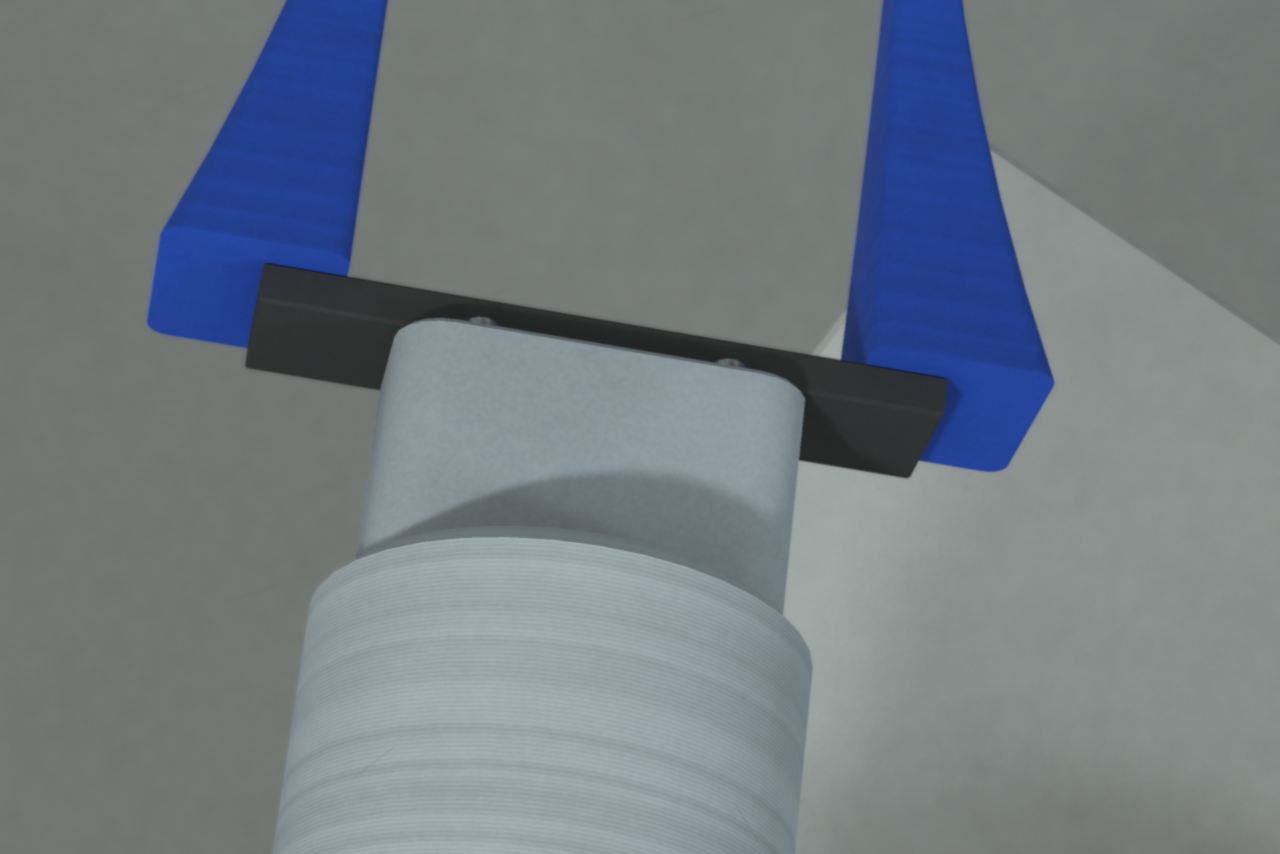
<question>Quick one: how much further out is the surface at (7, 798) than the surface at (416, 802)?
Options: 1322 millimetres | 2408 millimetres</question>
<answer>1322 millimetres</answer>
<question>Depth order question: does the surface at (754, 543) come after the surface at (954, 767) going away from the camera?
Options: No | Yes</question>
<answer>No</answer>
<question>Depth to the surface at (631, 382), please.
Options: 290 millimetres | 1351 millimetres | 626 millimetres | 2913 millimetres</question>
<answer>626 millimetres</answer>
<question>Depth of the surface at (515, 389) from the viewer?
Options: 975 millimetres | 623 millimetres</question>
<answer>623 millimetres</answer>
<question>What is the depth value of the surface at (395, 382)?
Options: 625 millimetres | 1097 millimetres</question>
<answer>625 millimetres</answer>
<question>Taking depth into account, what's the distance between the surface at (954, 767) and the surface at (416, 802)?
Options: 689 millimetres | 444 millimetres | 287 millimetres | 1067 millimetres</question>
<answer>444 millimetres</answer>
